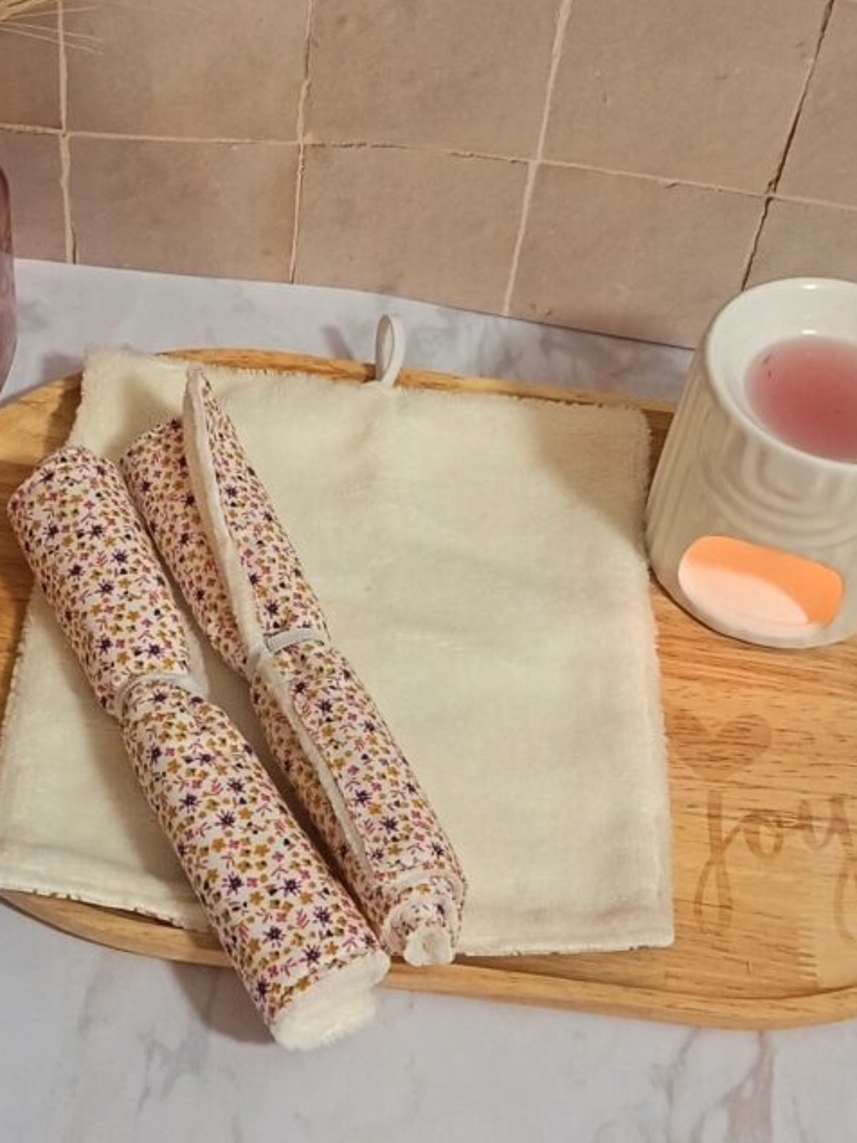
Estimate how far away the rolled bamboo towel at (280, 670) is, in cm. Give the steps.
Endpoints: (160, 424), (446, 963)
Real size ≈ 22.4 cm
Size in pixels = √((446 - 160)² + (963 - 424)²) = 610 px
Focal length ≈ 1990 px
Distance from the camera = focal length · real size / size in pixels = 1990 · 22.4 / 610 = 73.1 cm
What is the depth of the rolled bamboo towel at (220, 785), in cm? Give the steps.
Endpoints: (37, 466), (349, 1033)
Real size ≈ 23.0 cm
Size in pixels = √((349 - 37)² + (1033 - 466)²) = 647 px
Distance from the camera = focal length · real size / size in pixels = 1990 · 23.0 / 647 = 70.7 cm
